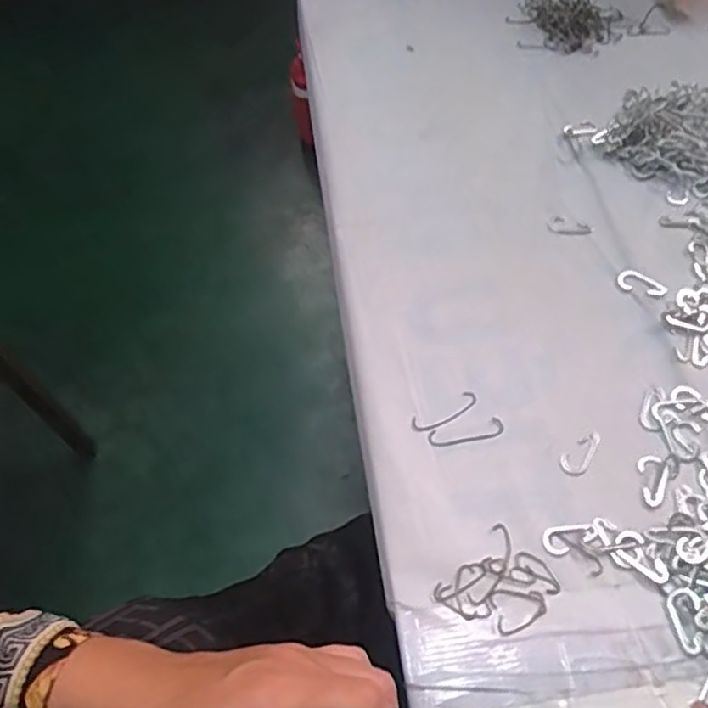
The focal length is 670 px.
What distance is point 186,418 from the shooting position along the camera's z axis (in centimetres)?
147.1

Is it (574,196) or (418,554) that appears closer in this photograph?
(418,554)

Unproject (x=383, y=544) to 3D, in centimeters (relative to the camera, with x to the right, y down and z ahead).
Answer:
(1.9, 12.5, 43.7)

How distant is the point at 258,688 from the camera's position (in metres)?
0.261

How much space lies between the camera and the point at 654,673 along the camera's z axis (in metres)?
0.388

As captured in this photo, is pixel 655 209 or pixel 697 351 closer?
pixel 697 351

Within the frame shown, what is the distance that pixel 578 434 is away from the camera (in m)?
0.471

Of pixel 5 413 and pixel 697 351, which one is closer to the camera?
pixel 697 351

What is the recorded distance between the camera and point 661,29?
28.78 inches

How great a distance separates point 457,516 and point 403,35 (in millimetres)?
557

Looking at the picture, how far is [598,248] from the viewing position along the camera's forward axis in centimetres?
56.6

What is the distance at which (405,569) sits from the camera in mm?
428

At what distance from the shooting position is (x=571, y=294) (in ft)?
1.785

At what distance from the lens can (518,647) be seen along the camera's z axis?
398mm

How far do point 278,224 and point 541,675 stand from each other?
147.5 centimetres

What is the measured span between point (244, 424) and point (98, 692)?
1.180 metres

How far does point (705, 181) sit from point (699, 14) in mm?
274

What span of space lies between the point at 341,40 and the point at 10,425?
1106 mm

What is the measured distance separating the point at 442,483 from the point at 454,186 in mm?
293

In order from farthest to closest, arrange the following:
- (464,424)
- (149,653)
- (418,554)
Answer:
(464,424), (418,554), (149,653)

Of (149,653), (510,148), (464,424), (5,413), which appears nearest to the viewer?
(149,653)

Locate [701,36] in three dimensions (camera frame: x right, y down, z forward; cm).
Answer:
(37.0, -33.9, 71.0)

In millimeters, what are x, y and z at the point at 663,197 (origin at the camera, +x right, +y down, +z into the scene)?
(276, -140, 595)
